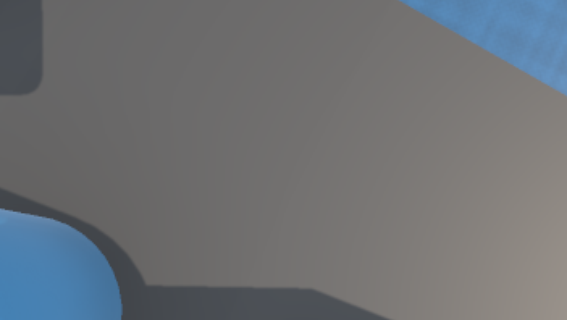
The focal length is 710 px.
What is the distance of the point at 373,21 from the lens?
0.561 feet

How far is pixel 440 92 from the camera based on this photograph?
0.17 m

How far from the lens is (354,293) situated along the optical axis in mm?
166

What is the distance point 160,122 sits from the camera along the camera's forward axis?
0.18 m

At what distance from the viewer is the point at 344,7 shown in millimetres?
172

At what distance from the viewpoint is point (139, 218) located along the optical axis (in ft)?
0.57

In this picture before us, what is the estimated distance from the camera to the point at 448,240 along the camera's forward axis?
0.16 m

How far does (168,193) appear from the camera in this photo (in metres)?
0.17

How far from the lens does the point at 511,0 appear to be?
6.64 inches
